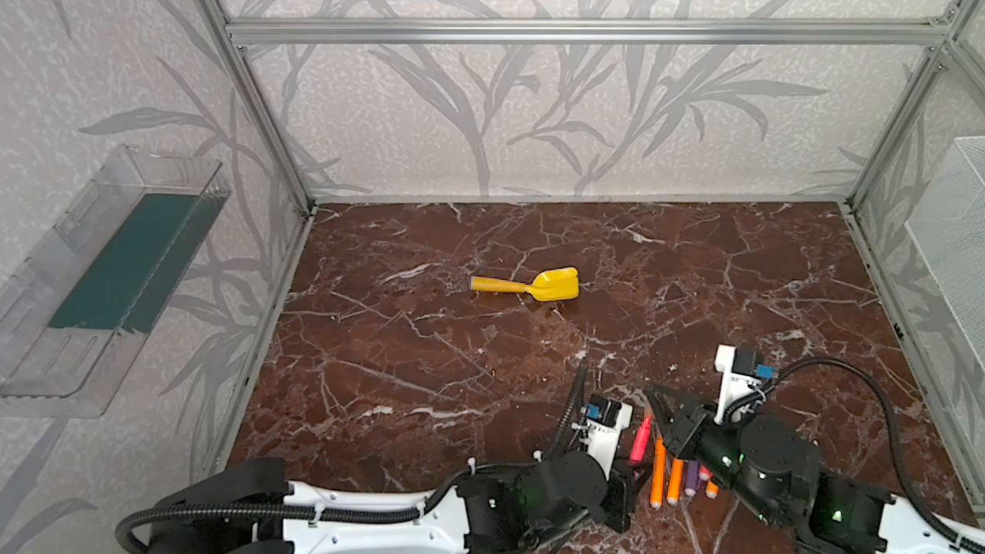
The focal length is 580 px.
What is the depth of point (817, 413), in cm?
93.9
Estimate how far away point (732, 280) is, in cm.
110.5
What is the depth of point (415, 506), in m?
0.520
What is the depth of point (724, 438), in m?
0.651
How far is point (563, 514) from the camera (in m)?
0.577
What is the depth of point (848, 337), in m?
1.033
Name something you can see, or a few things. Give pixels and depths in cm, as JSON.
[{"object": "yellow toy shovel", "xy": [555, 284], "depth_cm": 109.9}]
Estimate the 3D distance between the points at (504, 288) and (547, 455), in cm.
53.0
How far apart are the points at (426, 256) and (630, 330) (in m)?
0.425
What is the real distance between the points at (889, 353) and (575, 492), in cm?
71.8
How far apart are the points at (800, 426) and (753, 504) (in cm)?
36.3
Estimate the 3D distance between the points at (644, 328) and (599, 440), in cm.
39.5
